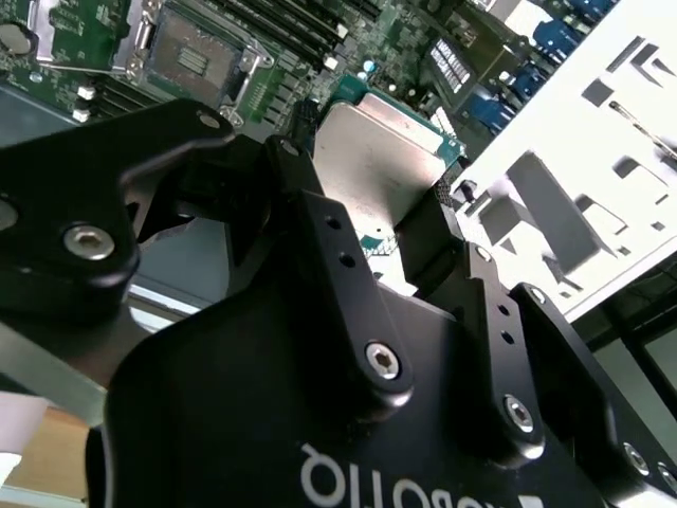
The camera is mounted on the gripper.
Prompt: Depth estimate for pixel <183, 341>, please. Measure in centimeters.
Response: Around 6.4 cm.

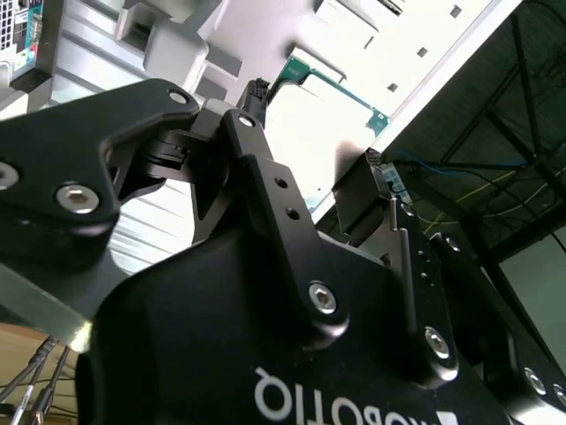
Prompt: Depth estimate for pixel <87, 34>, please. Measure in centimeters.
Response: Around 31.4 cm.

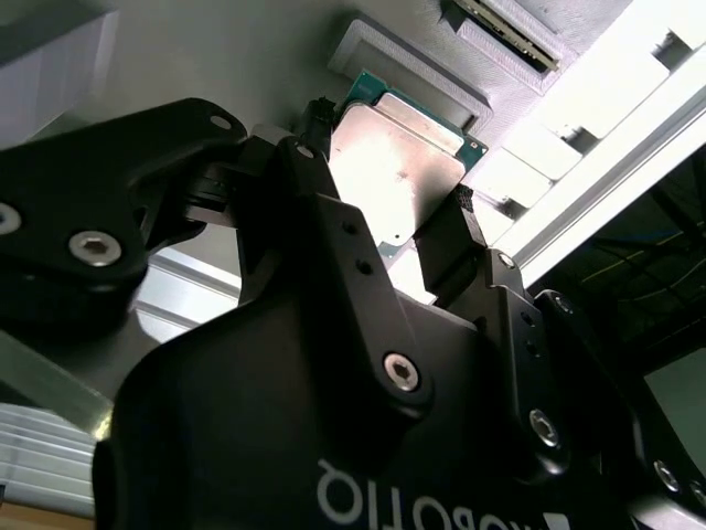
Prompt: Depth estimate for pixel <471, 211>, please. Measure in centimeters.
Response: Around 15.3 cm.

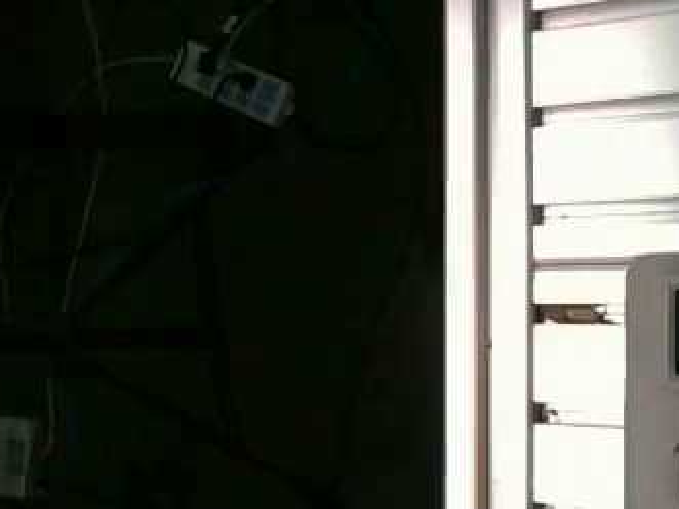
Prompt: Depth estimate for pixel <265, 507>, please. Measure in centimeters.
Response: Around 116.2 cm.

